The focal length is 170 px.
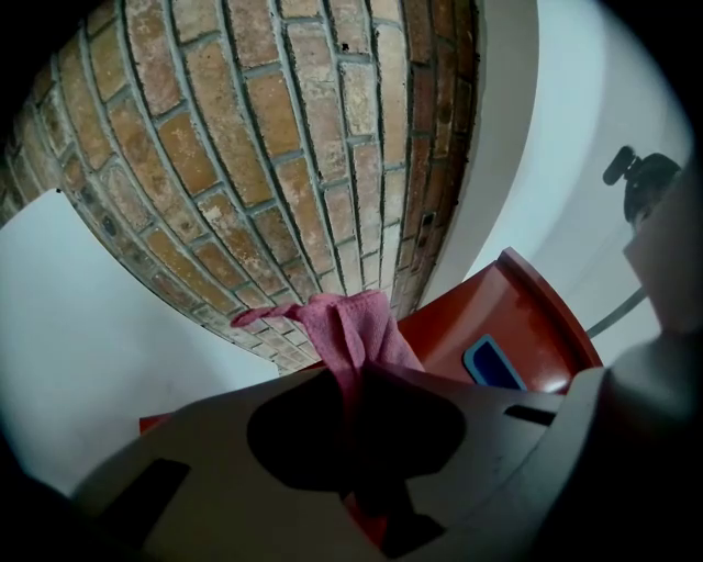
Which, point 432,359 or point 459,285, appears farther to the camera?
point 459,285

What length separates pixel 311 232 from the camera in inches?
11.59

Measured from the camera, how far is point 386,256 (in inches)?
17.32

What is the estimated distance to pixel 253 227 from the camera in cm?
23.7

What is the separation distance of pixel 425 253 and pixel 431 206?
172 mm

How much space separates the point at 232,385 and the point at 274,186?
491 millimetres

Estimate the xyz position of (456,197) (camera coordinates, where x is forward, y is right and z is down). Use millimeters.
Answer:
(372, 287, -231)

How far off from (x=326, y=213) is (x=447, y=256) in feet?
1.250

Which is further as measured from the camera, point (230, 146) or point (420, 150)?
point (420, 150)

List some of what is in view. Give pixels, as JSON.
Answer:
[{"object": "pink cloth", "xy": [353, 328]}]

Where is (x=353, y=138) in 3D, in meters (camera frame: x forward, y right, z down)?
(0.203, 0.005, -0.217)

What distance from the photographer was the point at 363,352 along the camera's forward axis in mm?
102

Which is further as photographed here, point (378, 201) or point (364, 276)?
point (364, 276)

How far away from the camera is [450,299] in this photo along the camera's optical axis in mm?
145

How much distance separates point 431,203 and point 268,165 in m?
0.359

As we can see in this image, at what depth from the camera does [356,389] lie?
94 millimetres

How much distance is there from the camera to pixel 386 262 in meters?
0.460

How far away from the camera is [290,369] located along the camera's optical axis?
2.562 feet
